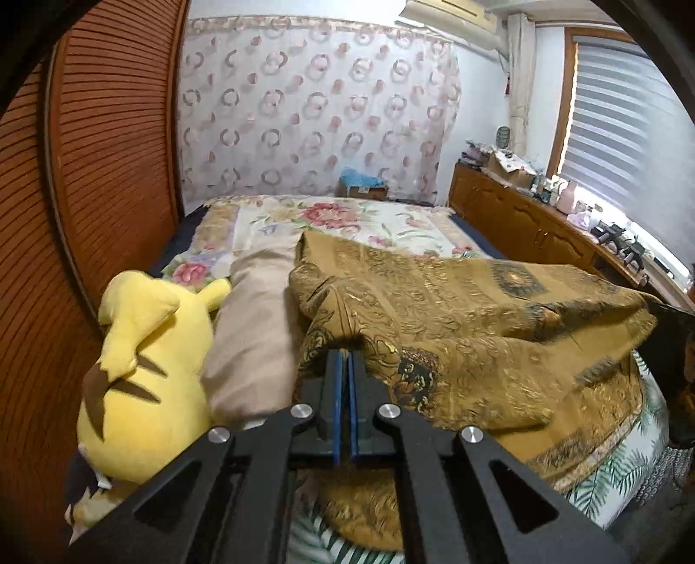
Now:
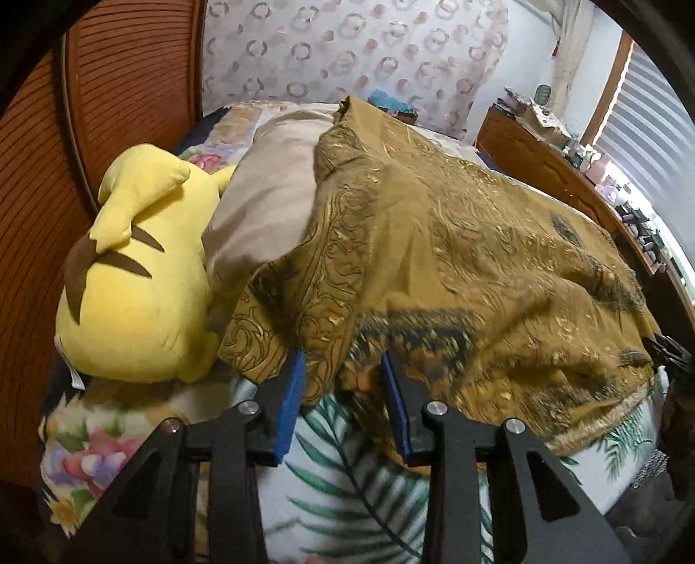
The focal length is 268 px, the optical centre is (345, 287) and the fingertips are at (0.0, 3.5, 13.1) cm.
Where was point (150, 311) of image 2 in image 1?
[163, 433]
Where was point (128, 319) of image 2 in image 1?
[146, 439]
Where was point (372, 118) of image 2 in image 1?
[327, 247]
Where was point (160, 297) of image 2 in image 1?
[171, 420]
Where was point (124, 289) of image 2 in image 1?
[139, 414]
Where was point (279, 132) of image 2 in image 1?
[251, 286]
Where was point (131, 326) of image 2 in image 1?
[149, 445]
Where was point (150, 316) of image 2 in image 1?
[165, 436]
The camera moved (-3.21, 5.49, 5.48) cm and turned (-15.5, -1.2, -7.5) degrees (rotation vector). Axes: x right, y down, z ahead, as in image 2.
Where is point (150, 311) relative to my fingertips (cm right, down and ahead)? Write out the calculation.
In image 1: (163, 433)
Lens distortion: too large to triangulate
Estimated depth ≈ 23.4 cm
Right of the camera ≈ -21.3 cm
Down from the camera ≈ 2.5 cm
Offset = (right, down, depth) − fingertips = (-21.3, 2.5, 23.4) − (0.0, 3.5, 13.1) = (-21.3, -1.0, 10.3) cm
Would closing now pinch that exact spot? no
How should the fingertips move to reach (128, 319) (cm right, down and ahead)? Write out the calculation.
In image 1: (146, 439)
Lens distortion: too large to triangulate
Estimated depth ≈ 21.0 cm
Right of the camera ≈ -22.6 cm
Down from the camera ≈ 3.3 cm
Offset = (right, down, depth) − fingertips = (-22.6, 3.3, 21.0) − (0.0, 3.5, 13.1) = (-22.6, -0.2, 7.9) cm
Would closing now pinch that exact spot? no
